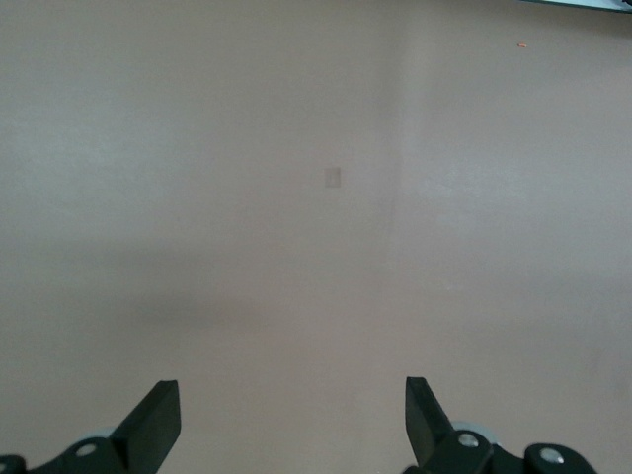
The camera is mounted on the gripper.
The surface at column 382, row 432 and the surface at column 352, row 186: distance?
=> 38.7 cm
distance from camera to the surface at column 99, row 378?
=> 57.1 cm
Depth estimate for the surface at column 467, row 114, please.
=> 55.6 cm
